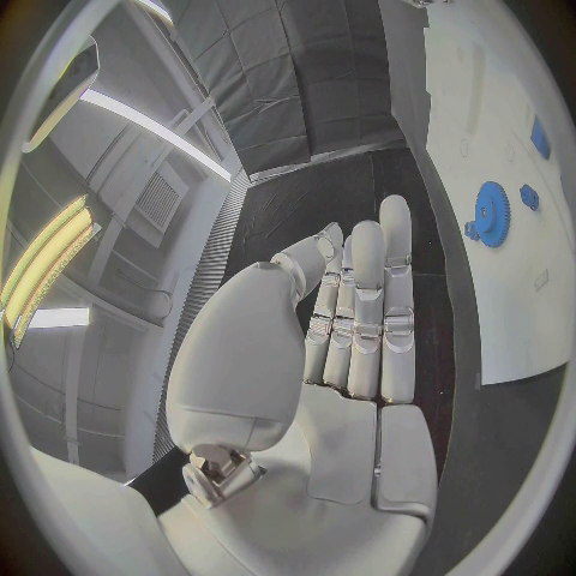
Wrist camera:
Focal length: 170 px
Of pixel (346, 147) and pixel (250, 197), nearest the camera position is pixel (346, 147).
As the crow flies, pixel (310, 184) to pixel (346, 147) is 38.1 centimetres.
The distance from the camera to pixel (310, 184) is 113.4 centimetres.
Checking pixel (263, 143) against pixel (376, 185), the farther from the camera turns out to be pixel (263, 143).
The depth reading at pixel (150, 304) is 129.6 centimetres.
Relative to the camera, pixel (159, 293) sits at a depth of 137.1 centimetres.
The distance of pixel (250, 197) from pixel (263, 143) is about 43.5 centimetres.
